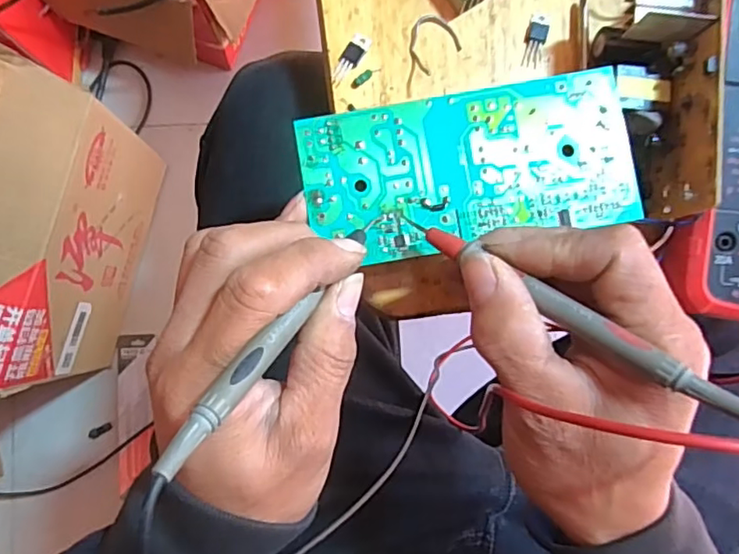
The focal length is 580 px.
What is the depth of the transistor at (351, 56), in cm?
30.9
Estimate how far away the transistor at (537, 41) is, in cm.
30.9
